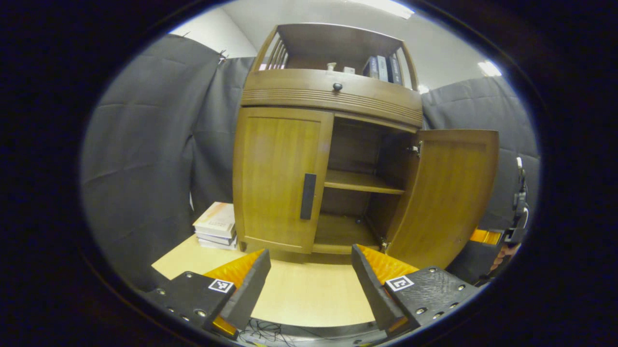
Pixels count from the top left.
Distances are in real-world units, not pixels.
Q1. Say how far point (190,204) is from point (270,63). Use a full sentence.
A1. The actual distance between point (190,204) and point (270,63) is close to 34.1 cm.

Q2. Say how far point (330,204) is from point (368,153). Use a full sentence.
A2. The actual distance between point (330,204) and point (368,153) is close to 11.3 cm.

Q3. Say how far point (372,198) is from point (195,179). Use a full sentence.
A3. The actual distance between point (372,198) and point (195,179) is close to 35.2 cm.

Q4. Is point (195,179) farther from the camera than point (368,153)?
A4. Yes

